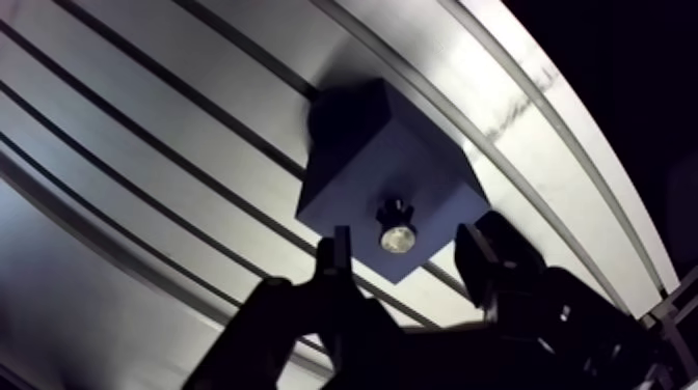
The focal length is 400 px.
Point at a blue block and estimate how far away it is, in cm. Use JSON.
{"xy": [386, 156], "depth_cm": 18.7}
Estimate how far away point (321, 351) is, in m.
0.388
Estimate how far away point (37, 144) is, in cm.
27.0
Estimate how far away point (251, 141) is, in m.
0.268
